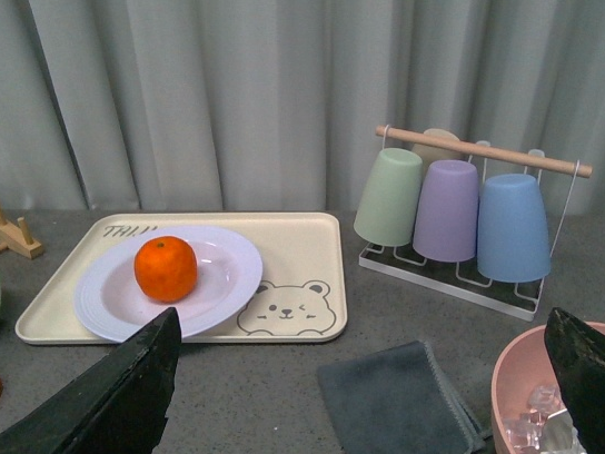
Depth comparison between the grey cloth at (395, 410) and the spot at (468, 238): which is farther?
the spot at (468, 238)
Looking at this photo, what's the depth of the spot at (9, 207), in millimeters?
783 mm
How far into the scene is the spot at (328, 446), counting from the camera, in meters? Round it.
0.39 m
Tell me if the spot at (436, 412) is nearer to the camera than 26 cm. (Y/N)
N
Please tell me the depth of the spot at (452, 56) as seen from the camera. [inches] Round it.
25 in
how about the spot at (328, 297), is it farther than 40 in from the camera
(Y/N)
N
